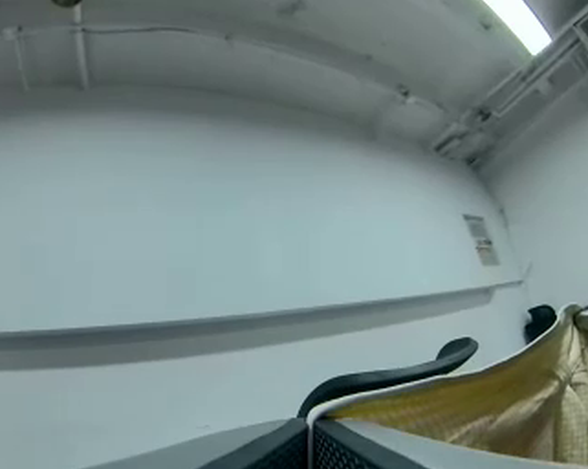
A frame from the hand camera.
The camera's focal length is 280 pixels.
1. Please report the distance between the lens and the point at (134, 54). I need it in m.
about 1.55 metres
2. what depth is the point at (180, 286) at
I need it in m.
about 1.26 metres
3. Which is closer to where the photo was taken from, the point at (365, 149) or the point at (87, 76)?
the point at (87, 76)
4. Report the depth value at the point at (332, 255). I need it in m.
about 1.66 metres
